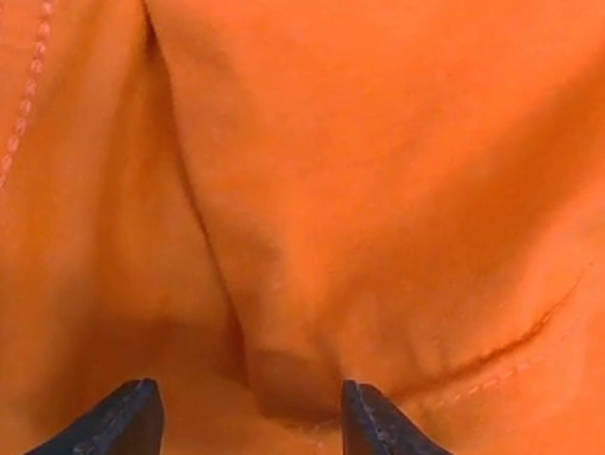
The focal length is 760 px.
Question: Tell me the distance between the camera and the surface at (523, 440). (in cm)
Answer: 19

Question: The surface at (158, 382) closer than 7 cm to the lens? Write 1 for yes and 0 for no.
Answer: 0

Question: What depth does the camera see the surface at (492, 301) at, in cm?
Answer: 15

Question: Range to the surface at (78, 276), in cm?
Answer: 14

